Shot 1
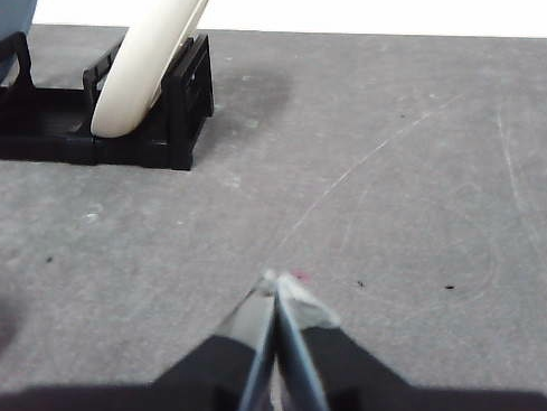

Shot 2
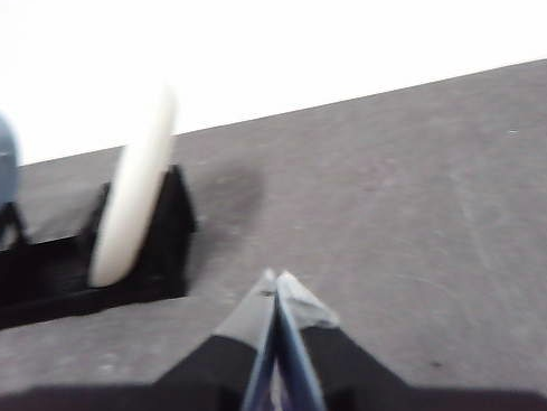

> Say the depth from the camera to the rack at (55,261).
539 millimetres
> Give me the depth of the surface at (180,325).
424 millimetres
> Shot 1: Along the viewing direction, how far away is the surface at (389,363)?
259 millimetres
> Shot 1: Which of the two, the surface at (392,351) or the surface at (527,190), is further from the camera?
the surface at (527,190)
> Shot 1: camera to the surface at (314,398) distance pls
83 millimetres
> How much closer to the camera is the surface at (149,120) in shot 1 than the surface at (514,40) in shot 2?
346 millimetres
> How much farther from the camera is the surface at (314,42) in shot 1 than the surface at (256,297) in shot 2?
580 millimetres
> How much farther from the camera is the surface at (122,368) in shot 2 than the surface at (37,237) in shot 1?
52 millimetres
